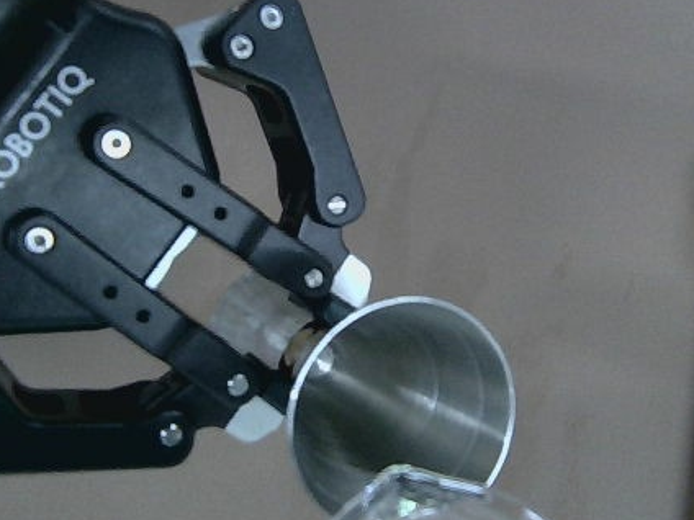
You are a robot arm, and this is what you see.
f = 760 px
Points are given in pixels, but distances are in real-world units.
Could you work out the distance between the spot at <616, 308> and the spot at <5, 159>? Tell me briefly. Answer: Just about 307 mm.
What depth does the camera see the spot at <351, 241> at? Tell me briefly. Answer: About 386 mm.
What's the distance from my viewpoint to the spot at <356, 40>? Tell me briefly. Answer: That's 417 mm.
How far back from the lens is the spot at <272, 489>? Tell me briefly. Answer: Around 353 mm.
